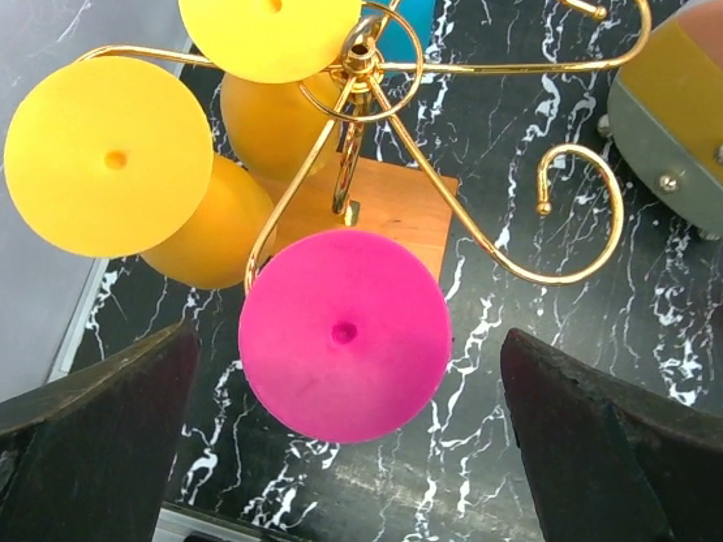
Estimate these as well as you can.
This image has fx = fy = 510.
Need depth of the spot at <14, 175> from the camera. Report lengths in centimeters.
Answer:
The depth is 17.9 centimeters.
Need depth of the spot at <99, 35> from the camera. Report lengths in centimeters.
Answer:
Around 44.3 centimeters.
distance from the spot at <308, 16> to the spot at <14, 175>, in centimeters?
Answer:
About 12.8 centimeters, straight-line.
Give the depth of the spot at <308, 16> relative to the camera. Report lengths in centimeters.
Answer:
About 21.0 centimeters.
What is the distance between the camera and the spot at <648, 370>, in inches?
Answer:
I'd say 20.6 inches.
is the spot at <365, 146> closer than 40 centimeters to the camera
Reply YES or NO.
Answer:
NO
